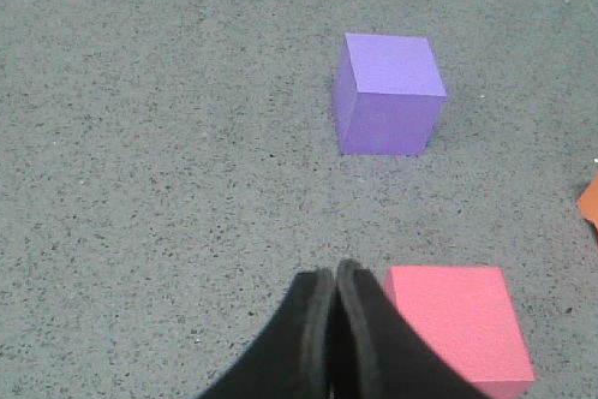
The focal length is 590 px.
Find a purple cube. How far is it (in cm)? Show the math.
Position in the image: (388, 85)
Edge pixels: (386, 153), (393, 36)
Size in the image = √((393 − 386)² + (153 − 36)²) = 117 px
Real size ≈ 8.2 cm
Depth = focal length × real size ÷ size in the image = 590 × 8.2 ÷ 117 = 41.4 cm
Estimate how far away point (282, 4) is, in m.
0.523
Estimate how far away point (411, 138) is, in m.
0.415
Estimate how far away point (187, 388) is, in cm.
29.8
